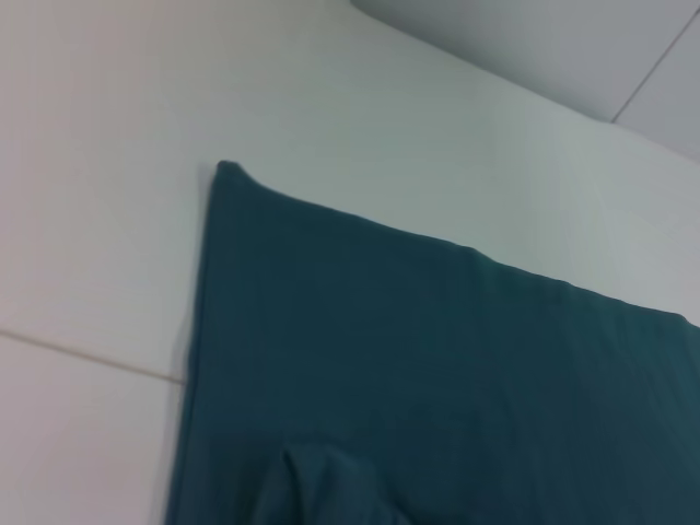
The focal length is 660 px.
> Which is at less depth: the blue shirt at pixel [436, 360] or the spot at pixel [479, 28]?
the blue shirt at pixel [436, 360]
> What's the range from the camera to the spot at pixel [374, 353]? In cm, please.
35.0 cm
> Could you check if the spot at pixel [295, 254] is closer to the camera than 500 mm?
yes
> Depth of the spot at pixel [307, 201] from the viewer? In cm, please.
42.3 cm
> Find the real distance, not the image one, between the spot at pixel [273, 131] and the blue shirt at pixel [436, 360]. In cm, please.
20.9 cm
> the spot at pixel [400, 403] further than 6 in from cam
yes
